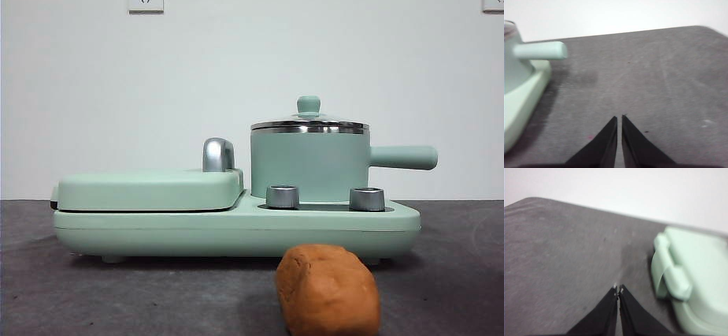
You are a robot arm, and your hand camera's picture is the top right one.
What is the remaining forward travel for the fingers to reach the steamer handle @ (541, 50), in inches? 6.2 inches
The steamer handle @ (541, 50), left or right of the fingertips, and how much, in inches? 5.0 inches to the left
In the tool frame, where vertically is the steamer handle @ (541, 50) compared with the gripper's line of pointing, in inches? 1.1 inches up
